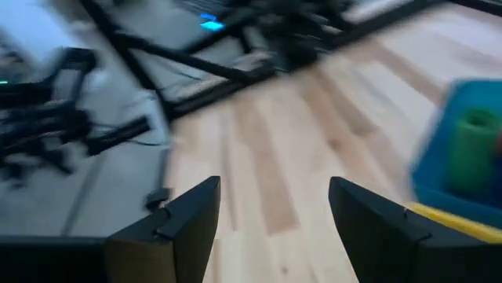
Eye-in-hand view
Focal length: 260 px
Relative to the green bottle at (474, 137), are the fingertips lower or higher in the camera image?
The fingertips are lower in the camera image.
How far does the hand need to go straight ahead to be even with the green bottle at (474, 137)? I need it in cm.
12.7 cm or so.
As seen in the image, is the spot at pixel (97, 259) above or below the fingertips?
The spot at pixel (97, 259) appears below the fingertips in the image.
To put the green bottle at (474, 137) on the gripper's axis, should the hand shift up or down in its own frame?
It's down.
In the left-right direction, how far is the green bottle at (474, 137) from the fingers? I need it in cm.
Estimate: 19.9 cm right.
